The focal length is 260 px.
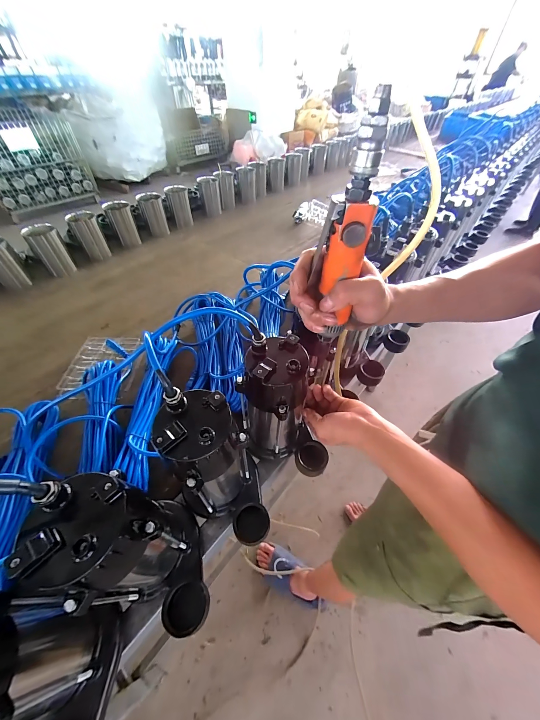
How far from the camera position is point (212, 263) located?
2.990 feet

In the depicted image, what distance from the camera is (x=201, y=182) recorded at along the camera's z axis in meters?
1.13

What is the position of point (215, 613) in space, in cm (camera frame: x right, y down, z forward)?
(-19.5, 90.9, 94.4)

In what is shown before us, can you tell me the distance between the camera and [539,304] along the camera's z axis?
0.34 metres

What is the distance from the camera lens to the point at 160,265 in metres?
0.91

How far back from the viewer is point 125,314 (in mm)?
747

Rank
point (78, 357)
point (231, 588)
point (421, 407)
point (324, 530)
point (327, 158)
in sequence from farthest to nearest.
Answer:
1. point (327, 158)
2. point (421, 407)
3. point (324, 530)
4. point (231, 588)
5. point (78, 357)

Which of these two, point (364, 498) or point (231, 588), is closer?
point (231, 588)

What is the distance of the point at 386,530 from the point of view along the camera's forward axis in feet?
1.61

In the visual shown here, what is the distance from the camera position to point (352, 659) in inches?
34.23

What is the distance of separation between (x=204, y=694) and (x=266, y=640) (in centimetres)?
22.9

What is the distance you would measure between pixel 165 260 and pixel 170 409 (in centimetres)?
78.5

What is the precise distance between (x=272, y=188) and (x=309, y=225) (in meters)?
0.62

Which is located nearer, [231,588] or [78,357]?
[78,357]

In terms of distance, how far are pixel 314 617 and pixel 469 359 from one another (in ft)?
5.15

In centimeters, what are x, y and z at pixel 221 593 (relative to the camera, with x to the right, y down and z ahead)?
(-18.2, 87.4, 98.6)

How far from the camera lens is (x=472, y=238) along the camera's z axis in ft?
3.56

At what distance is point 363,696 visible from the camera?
81.7cm

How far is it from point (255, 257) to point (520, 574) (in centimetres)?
97.7

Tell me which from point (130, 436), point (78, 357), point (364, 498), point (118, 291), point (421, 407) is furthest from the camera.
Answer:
point (421, 407)

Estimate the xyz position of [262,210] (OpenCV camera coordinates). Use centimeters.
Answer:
(-3.5, -72.2, 126.9)

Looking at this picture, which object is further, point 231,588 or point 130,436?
point 231,588

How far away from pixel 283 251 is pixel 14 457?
3.106 ft
